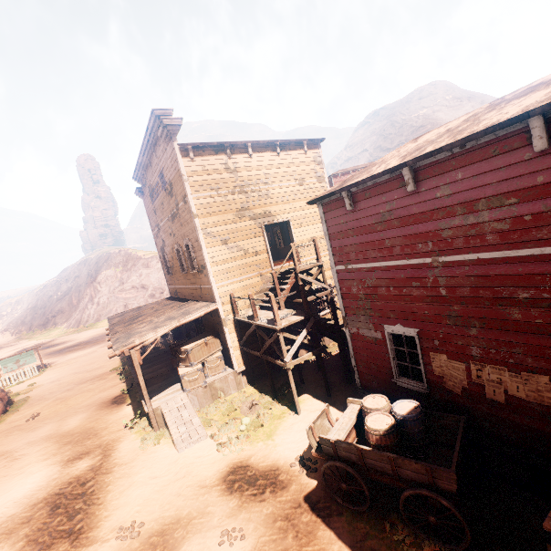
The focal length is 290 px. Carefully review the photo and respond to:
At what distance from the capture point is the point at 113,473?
9.63 m

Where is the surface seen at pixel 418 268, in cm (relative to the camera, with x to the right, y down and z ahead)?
(324, -16, 672)

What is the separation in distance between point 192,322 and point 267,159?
10.7m

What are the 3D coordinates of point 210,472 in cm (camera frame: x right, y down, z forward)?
(-198, 592, 864)

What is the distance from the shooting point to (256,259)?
555 inches

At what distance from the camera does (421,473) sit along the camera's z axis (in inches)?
212

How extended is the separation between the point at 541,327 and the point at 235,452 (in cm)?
853

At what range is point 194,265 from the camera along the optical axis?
46.4 feet

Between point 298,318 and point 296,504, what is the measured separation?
209 inches

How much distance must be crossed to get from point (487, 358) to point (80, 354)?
34210 mm

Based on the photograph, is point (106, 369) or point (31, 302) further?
point (31, 302)

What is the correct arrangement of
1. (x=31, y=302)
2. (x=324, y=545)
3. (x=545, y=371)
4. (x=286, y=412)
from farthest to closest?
(x=31, y=302) → (x=286, y=412) → (x=324, y=545) → (x=545, y=371)

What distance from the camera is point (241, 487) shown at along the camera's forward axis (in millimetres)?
7814

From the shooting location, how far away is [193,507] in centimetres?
752

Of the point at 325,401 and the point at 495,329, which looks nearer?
the point at 495,329

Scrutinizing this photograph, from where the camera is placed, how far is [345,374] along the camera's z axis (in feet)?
38.8

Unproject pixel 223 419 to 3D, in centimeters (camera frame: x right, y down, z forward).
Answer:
(-208, 565, 1135)

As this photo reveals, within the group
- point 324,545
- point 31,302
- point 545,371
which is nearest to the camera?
point 545,371

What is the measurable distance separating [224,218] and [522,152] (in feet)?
34.9

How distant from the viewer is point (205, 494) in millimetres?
7825

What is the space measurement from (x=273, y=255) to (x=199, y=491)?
638 inches

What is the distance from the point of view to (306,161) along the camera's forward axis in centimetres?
1587

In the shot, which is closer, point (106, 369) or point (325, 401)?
point (325, 401)
